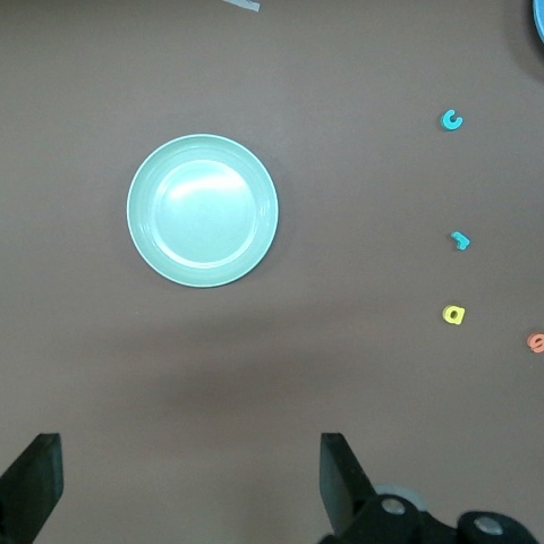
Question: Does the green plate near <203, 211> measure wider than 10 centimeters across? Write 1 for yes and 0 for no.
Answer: 1

